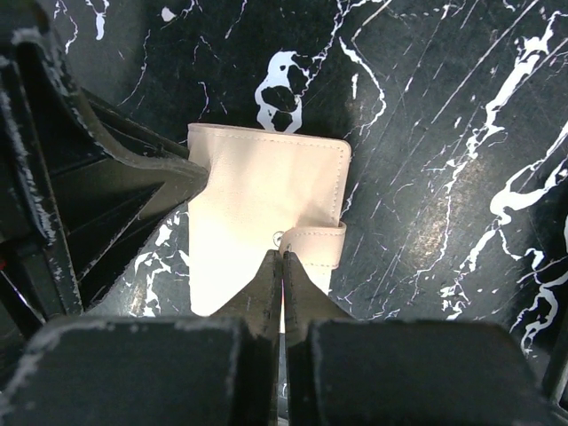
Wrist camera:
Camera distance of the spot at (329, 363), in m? 0.032 metres
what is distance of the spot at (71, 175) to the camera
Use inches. 3.4 inches
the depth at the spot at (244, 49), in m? 0.158 metres
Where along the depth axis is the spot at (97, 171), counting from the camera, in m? 0.097 metres
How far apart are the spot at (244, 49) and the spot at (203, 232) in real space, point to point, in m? 0.089 metres
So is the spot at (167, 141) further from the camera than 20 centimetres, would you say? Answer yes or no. no
